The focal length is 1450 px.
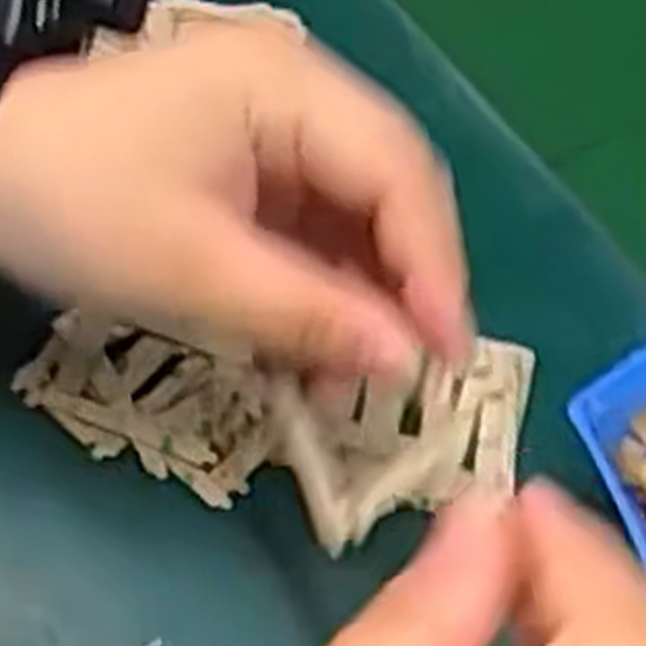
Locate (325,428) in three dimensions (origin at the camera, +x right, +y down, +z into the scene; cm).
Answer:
(0.0, 2.9, 42.2)

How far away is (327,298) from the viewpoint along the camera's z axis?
0.406 meters

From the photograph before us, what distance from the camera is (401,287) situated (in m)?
0.406

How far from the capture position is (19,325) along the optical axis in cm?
41.4

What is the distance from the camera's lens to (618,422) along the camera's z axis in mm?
404

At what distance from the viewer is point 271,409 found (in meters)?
0.421

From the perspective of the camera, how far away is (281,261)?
1.313 feet

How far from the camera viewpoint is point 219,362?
41.7cm

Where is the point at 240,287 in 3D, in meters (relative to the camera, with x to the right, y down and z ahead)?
(-0.023, -0.010, 0.405)

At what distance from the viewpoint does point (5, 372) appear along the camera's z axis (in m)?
0.419

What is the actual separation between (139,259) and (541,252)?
13.9 centimetres

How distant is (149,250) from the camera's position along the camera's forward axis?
15.72 inches

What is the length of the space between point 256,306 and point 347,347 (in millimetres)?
28

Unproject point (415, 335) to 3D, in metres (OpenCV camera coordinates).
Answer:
(0.025, 0.003, 0.413)
